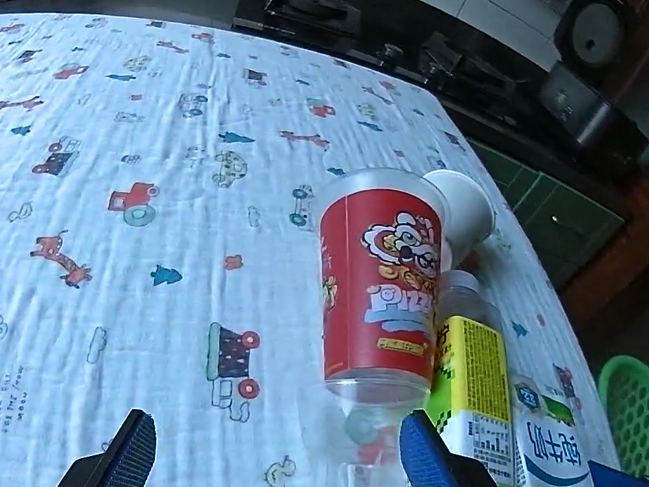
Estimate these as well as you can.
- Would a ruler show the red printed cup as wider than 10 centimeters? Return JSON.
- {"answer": false}
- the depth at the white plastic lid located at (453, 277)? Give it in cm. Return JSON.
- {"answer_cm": 26.4}
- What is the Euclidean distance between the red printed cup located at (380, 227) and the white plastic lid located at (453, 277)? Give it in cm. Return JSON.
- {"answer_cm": 7.7}
